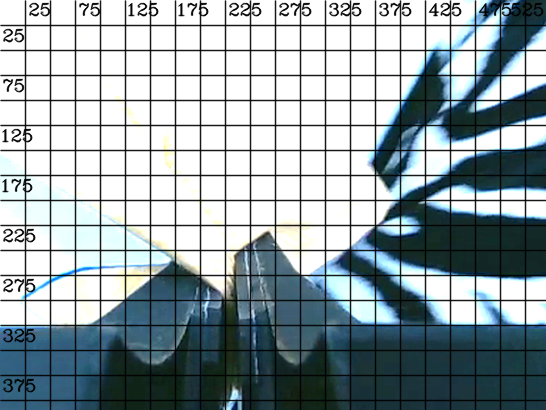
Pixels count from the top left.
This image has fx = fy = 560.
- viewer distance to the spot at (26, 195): 35 centimetres
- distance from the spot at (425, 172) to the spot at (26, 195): 26 centimetres
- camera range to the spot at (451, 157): 37 centimetres
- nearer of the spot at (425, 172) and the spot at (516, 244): The spot at (516, 244)
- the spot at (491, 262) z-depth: 32 centimetres
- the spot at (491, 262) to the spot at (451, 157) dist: 8 centimetres
